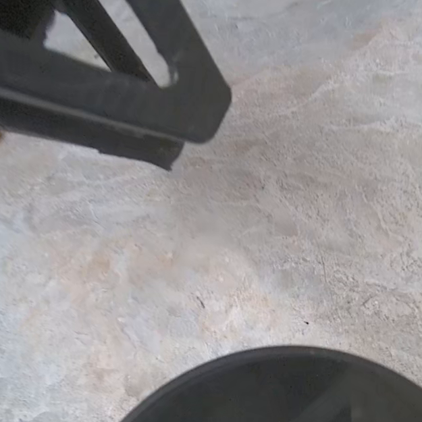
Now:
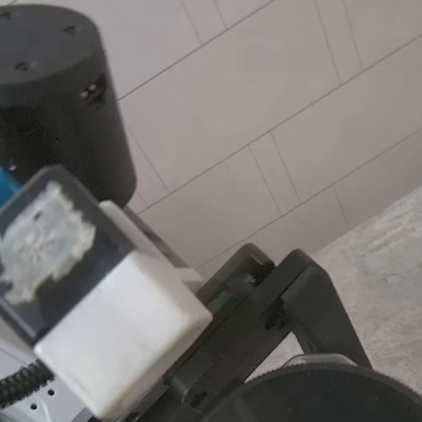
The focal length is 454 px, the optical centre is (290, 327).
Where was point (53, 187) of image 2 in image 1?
moved
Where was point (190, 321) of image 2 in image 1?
moved
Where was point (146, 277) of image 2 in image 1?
moved
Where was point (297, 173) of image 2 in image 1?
out of view
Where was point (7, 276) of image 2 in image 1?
moved
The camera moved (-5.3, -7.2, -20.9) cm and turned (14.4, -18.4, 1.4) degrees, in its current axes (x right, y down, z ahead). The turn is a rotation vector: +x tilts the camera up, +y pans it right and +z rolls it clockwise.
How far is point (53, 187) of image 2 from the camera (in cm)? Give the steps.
In image 1: it moved, so can't triangulate
Estimated depth ≈ 10.0 cm
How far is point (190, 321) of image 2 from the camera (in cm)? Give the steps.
In image 1: it moved, so can't triangulate
Estimated depth ≈ 10.4 cm
